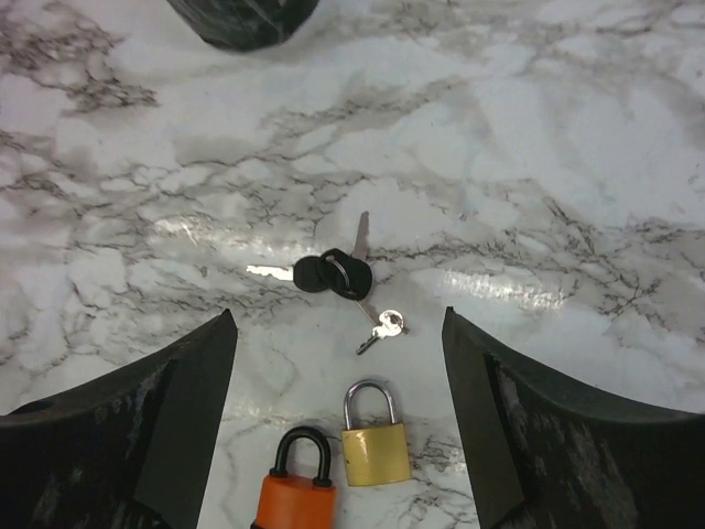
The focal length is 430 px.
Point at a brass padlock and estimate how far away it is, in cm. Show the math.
Location: (375, 452)
Opposite edges: (365, 379), (380, 484)
Size in the image = sqrt((380 - 365)**2 + (484 - 379)**2) = 106 px
Actual size ~ 5.7 cm
Distance from the camera = focal length * actual size / size in the image = 430 * 5.7 / 106 = 23.1 cm
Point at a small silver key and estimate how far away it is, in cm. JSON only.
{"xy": [386, 325], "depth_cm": 25.8}
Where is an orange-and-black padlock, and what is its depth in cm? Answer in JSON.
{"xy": [297, 498], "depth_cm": 23.8}
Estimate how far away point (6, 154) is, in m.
0.30
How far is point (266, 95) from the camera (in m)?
0.28
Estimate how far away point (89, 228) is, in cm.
28.9
